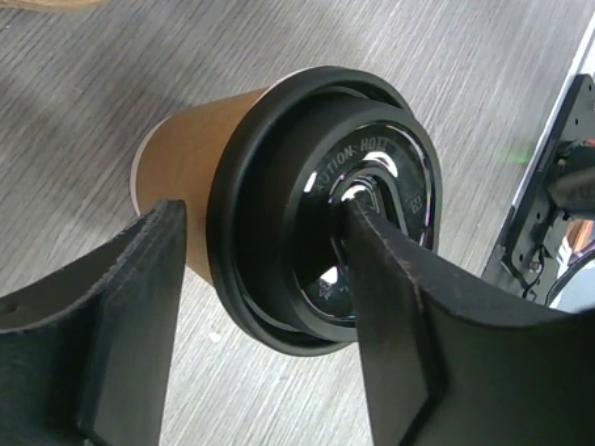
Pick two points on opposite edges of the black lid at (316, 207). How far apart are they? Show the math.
Physical span ≈ 7.8 cm
Edge pixels: (227, 310), (406, 105)
Span in the image = √((406 − 227)² + (310 − 105)²) = 272 px
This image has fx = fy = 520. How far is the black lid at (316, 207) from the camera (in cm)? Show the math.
Depth = focal length × physical span ÷ span in the image = 520 × 7.8 ÷ 272 = 14.9 cm
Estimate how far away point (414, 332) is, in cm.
7.5
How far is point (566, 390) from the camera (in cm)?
4.3
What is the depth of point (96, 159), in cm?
20.8
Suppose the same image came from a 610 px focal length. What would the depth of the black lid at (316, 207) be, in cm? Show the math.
Depth = focal length × physical span ÷ span in the image = 610 × 7.8 ÷ 272 = 17.5 cm
